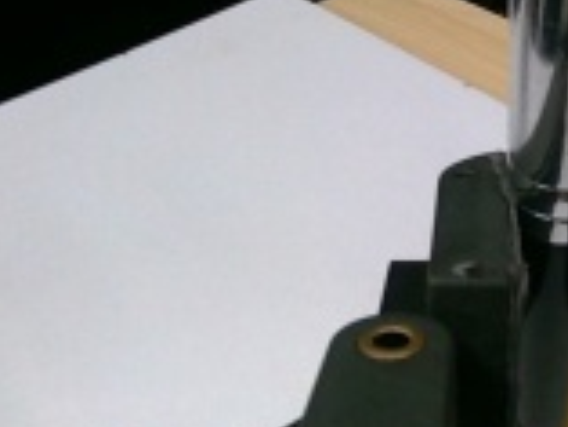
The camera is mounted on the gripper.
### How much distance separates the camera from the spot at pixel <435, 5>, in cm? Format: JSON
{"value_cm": 55.5}

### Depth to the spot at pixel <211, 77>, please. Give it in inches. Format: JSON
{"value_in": 19.7}

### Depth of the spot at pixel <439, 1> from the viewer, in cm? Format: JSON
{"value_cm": 55.8}

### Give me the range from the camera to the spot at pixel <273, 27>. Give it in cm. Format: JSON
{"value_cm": 53.3}

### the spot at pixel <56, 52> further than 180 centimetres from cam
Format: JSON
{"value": false}

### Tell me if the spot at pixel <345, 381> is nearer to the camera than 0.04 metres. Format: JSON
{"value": false}

